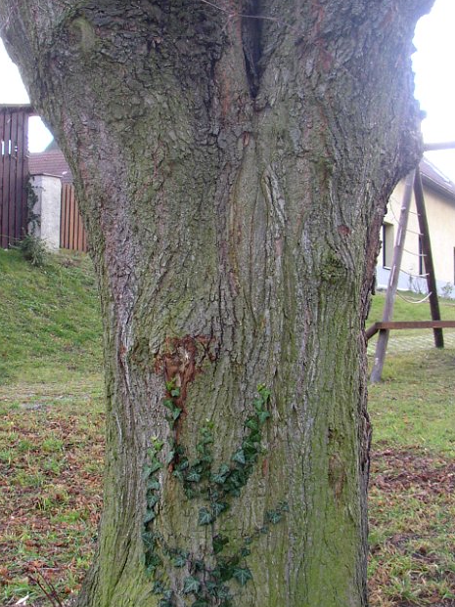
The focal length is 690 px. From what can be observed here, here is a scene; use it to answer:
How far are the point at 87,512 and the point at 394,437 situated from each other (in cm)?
301

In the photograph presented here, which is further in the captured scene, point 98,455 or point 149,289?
point 98,455

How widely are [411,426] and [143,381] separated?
4811 millimetres

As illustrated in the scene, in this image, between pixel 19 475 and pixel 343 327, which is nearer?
pixel 343 327

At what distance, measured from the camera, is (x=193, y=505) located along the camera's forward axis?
2415 millimetres

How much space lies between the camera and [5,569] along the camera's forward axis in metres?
3.69

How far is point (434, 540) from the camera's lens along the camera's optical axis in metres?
4.14

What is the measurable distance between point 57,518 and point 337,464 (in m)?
2.52

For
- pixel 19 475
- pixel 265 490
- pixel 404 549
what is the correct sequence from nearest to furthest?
pixel 265 490
pixel 404 549
pixel 19 475

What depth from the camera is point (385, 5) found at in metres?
2.62

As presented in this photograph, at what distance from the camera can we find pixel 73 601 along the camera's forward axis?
2.81 meters

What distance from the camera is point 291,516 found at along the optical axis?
242 cm

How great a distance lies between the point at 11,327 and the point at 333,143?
902 cm

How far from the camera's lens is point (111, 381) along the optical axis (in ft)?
8.54

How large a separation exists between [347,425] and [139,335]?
0.83 metres

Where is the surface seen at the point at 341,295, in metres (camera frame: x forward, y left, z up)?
(2.55, -0.42, 0.03)

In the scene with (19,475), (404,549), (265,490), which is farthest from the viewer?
(19,475)

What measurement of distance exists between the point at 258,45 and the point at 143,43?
0.49 m

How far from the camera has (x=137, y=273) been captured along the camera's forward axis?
250cm

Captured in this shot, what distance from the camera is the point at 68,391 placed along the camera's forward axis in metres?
7.94

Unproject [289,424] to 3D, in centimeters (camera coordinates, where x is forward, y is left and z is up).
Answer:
(245, -21, -42)

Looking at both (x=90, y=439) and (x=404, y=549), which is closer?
(x=404, y=549)

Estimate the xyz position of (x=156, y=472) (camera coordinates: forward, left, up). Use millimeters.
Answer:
(2442, 254, -597)
